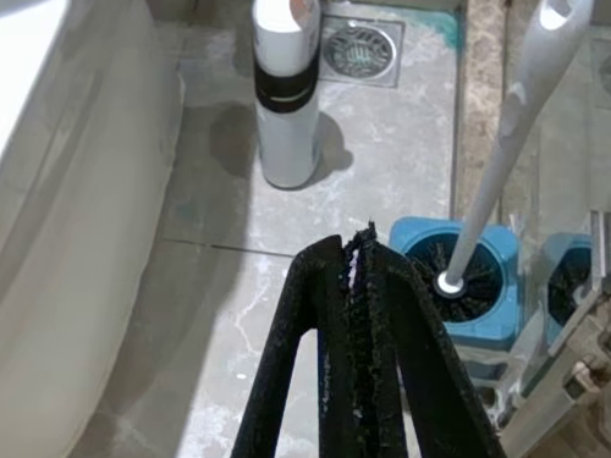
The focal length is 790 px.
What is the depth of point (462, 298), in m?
0.583
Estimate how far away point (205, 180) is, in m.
0.821
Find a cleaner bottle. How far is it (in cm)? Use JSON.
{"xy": [286, 6], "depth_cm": 61.8}
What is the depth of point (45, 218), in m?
0.470
